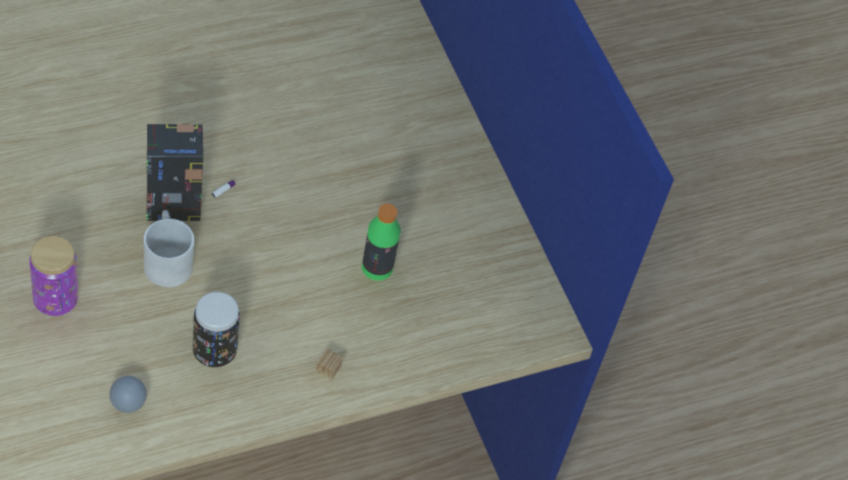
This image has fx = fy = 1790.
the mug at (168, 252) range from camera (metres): 2.91
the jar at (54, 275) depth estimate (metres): 2.73
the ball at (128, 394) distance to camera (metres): 2.69
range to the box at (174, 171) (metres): 2.85
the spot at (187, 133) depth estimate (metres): 2.85
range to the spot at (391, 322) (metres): 2.89
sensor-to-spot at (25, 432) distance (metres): 2.69
